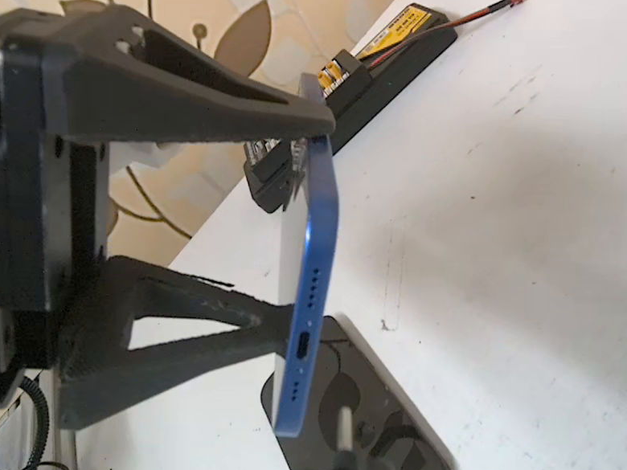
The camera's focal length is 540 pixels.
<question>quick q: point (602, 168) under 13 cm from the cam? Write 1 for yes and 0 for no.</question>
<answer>0</answer>
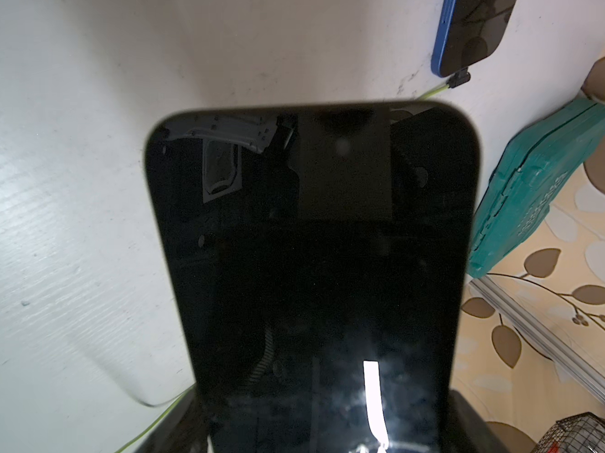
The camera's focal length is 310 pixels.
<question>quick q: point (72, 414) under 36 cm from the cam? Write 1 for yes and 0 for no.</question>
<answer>1</answer>
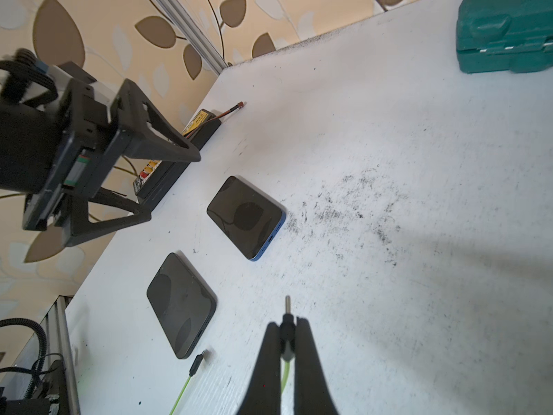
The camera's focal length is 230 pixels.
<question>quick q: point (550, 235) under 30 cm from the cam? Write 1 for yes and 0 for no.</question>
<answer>1</answer>
